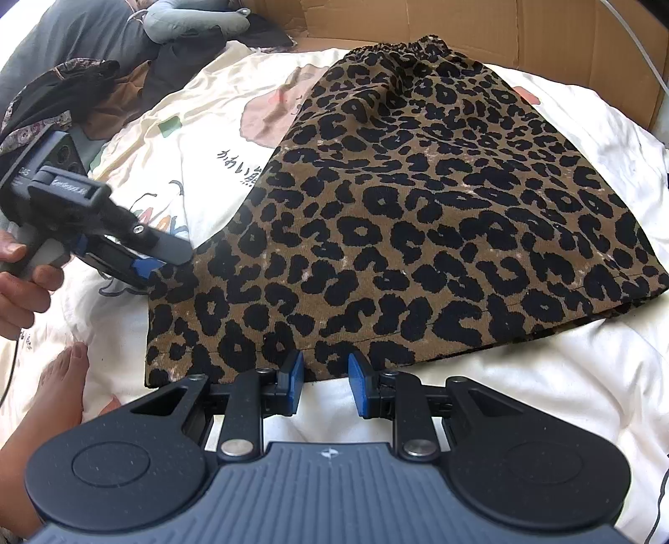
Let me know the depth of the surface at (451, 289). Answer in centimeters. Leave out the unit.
16.8
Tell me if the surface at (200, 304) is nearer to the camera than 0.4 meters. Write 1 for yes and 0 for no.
1
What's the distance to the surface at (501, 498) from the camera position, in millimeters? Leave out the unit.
38
